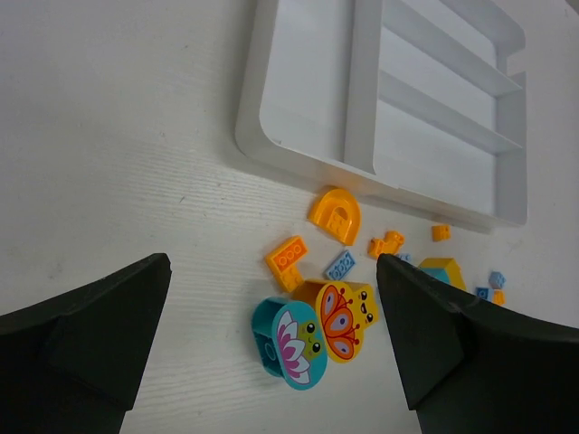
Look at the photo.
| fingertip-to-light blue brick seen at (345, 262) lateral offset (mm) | 53 to the right |
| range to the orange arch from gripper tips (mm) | 158 |
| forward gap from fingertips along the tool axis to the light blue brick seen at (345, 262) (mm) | 84 |
